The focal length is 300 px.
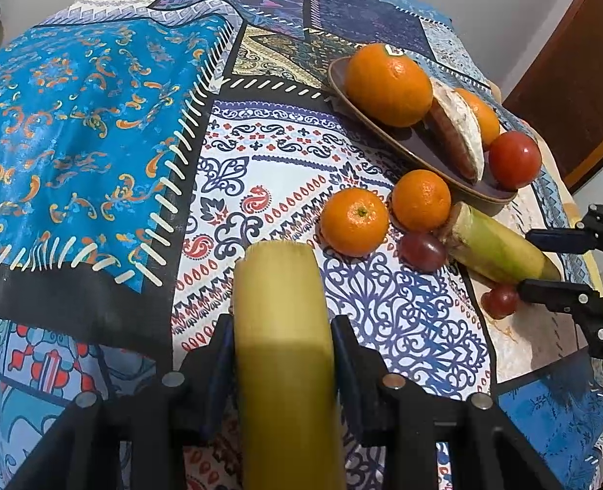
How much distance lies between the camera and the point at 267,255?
0.110 m

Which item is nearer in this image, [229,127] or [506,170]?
[229,127]

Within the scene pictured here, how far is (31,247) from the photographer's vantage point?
0.095 meters

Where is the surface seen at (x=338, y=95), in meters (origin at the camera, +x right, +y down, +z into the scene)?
(0.026, -0.102, 0.186)

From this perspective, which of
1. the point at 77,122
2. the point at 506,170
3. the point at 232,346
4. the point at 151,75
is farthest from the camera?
the point at 506,170

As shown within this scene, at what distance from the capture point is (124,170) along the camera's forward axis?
0.442ft

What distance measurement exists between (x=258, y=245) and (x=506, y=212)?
0.218 m

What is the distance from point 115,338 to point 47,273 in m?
0.048

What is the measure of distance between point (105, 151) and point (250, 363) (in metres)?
0.137

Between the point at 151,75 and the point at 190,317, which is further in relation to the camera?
the point at 151,75

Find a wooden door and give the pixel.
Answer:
(597, 60)

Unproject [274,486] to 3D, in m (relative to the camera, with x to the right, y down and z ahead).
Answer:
(-0.007, 0.075, 0.071)

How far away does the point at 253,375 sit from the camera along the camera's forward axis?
8.9cm

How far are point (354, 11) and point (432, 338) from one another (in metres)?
0.478

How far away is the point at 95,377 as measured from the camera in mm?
81

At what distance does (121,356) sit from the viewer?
0.268 feet

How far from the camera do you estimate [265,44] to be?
242mm

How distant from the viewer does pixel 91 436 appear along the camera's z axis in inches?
1.83
